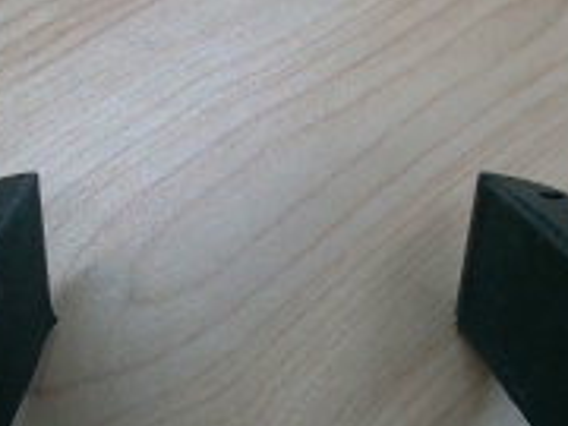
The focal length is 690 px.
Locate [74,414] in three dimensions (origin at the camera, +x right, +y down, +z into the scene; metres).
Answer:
(-0.030, 0.029, 0.093)

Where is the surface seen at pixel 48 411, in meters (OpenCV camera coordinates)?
(-0.033, 0.028, 0.093)

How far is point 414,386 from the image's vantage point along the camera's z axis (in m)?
0.10

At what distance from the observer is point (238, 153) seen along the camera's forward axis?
4.63 inches

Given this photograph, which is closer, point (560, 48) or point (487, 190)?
point (487, 190)

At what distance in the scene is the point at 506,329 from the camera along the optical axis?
0.245 ft

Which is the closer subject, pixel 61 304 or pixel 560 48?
pixel 61 304

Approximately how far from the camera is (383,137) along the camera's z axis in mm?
123

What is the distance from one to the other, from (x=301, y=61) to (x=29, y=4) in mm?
53

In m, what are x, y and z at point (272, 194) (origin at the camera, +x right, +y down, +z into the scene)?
(-0.002, -0.003, 0.115)

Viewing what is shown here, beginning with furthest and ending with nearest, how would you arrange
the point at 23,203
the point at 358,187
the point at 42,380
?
the point at 358,187
the point at 42,380
the point at 23,203

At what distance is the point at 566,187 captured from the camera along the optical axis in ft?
0.40

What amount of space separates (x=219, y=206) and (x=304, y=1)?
0.159 feet

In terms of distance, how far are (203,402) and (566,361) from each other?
51 millimetres

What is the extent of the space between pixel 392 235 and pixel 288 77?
0.04m

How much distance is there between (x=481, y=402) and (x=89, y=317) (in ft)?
0.20

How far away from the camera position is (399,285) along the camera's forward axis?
11.0 cm

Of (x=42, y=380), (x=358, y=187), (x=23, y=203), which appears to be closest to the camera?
(x=23, y=203)

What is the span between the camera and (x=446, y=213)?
4.61 inches

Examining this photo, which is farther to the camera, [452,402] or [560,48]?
[560,48]

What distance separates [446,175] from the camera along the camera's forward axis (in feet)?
0.40

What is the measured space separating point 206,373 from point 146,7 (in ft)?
0.24

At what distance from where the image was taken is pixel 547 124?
128mm
